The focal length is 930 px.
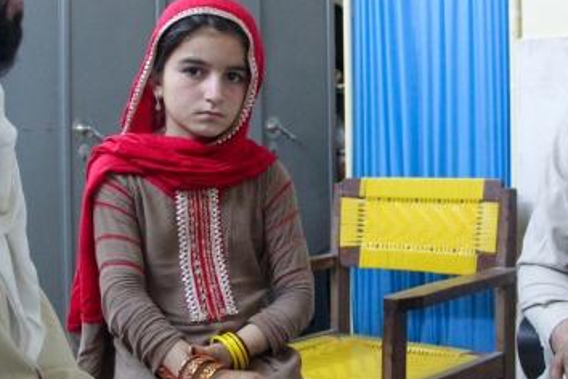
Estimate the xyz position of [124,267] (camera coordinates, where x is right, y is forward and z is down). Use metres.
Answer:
(-0.28, 1.67, 0.14)

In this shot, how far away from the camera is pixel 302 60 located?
170 inches

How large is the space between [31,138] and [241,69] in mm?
1862

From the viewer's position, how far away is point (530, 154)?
270cm

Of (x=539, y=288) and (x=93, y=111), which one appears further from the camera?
(x=93, y=111)

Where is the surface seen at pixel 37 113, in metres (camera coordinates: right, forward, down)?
(-0.92, 3.50, -0.29)

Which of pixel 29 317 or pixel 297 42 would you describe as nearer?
pixel 29 317

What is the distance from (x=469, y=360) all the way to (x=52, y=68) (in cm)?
199

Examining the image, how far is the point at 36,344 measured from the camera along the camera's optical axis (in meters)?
1.10

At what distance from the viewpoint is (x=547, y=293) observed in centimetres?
176

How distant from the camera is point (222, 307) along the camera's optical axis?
172 cm

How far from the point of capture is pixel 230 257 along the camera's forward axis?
1774 mm

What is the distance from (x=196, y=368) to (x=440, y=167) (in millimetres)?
1653

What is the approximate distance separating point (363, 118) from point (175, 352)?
5.79ft

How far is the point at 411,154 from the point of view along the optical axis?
10.1 ft

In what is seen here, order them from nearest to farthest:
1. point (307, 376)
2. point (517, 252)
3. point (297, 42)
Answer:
1. point (307, 376)
2. point (517, 252)
3. point (297, 42)

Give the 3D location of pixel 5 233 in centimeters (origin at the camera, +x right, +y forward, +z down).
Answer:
(-33, 110, 5)

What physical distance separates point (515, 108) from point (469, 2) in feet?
1.40

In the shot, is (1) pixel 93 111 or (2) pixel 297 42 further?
(2) pixel 297 42

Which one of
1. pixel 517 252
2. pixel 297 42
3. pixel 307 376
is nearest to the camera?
pixel 307 376

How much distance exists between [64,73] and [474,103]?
5.13 ft

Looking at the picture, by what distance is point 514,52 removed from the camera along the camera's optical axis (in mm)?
2696

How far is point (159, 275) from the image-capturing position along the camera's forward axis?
5.67ft
